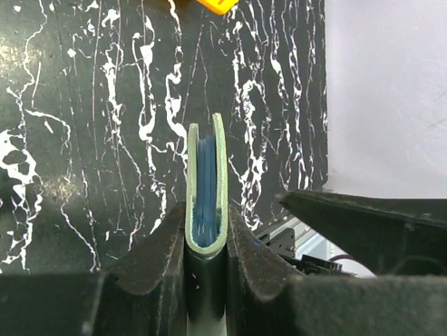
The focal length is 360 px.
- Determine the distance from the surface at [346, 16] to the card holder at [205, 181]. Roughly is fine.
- The real-world distance between the surface at [346, 16] and the card holder at [205, 181] is approximately 0.64 meters.
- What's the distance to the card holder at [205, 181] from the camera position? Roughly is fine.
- Seen from the camera, the card holder at [205, 181] lies at a depth of 0.12 meters.
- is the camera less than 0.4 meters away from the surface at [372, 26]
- No.
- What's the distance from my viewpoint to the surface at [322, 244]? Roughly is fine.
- The distance between the lens and the surface at [322, 244] is 0.74 meters.
